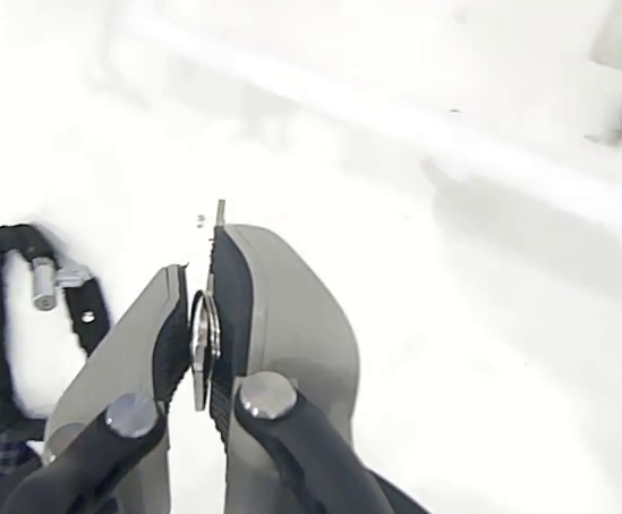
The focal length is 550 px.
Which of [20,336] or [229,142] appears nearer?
[229,142]

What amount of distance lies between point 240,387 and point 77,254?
1.267 feet

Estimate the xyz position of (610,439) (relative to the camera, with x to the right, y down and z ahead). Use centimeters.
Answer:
(13.2, 8.2, 25.7)

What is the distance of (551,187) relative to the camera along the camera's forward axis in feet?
0.721

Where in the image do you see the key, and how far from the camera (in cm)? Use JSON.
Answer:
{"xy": [201, 339], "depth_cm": 10.6}

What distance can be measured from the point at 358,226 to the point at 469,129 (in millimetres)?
88

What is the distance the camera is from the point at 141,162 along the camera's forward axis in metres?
0.374

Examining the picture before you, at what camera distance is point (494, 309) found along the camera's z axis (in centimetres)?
27.4

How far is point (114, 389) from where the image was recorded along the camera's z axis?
9.0 centimetres

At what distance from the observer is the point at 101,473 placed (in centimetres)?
7.2

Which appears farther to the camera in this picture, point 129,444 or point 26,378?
point 26,378

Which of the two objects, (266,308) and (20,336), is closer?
(266,308)

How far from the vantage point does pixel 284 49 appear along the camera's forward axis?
26.6 cm

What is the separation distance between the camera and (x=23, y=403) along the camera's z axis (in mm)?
497

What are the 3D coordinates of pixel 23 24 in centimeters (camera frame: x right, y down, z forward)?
(-23.8, -19.3, 41.3)

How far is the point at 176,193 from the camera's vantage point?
36.2 cm

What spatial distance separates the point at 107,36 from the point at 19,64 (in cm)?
11.1

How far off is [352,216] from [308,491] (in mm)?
237
